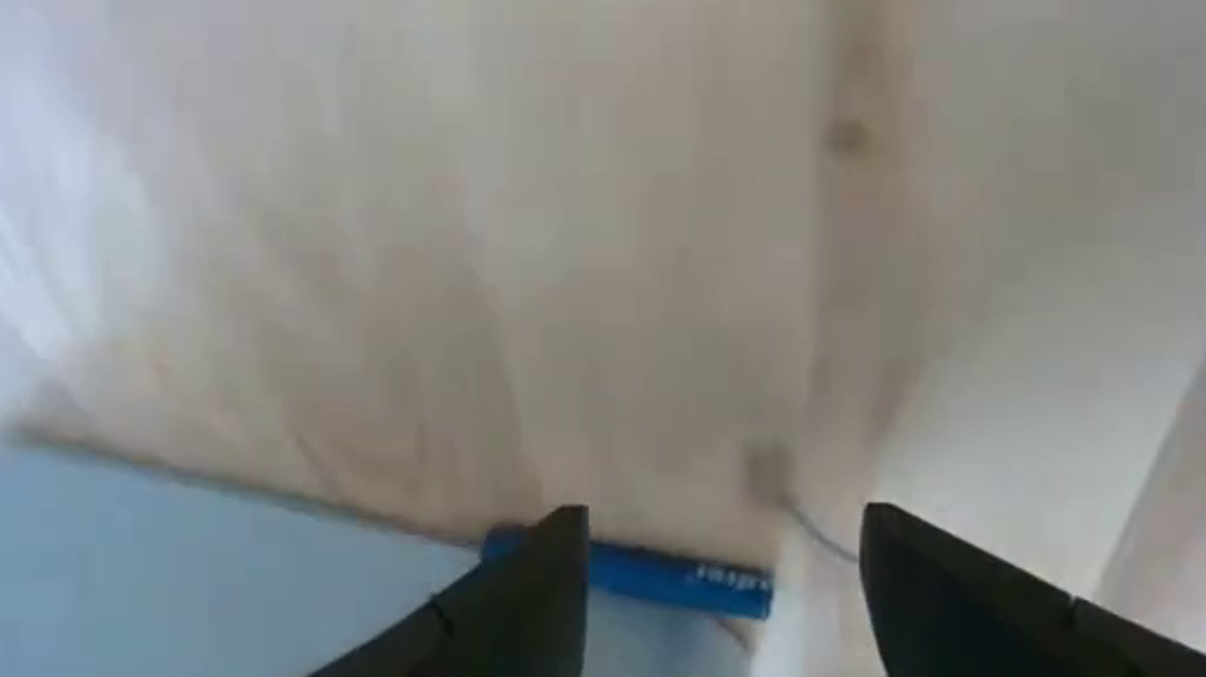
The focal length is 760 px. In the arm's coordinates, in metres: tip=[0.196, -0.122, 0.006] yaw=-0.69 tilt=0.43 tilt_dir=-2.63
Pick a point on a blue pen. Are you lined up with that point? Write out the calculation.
Blue pen: at (725, 589)
Where the gripper would land: (737, 481)
Gap right in the picture ≈ 0.000 m
Gap up in the picture ≈ -0.023 m
Picture right, in the arm's axes = (cos(yaw), sin(yaw)) = (cos(-0.69), sin(-0.69)) = (0.771, -0.637)
Picture up, in the arm's axes = (-sin(yaw), cos(yaw)) = (0.637, 0.771)
Move = gap right * picture right + gap up * picture up = 0.000 * (0.771, -0.637) + (-0.023) * (0.637, 0.771) = (-0.015, -0.018) m
New position = tip + move = (0.196, -0.122) + (-0.015, -0.018) = (0.181, -0.140) m
Length of the move = sqrt((-0.015)^2 + (-0.018)^2) = 0.023 m
Lined up (within 0.02 m)? 0.023 >= 0.02, so no
